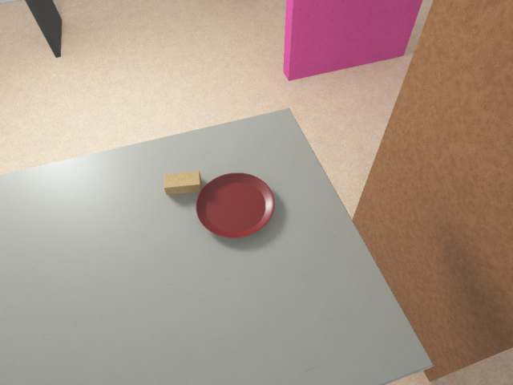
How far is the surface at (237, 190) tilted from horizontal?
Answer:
roughly 0°
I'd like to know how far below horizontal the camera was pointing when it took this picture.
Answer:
roughly 54°
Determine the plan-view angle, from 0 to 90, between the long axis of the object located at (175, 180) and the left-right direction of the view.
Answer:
roughly 6°
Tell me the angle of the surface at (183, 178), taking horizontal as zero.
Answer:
roughly 0°
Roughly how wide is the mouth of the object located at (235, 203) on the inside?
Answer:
roughly 14.4 cm
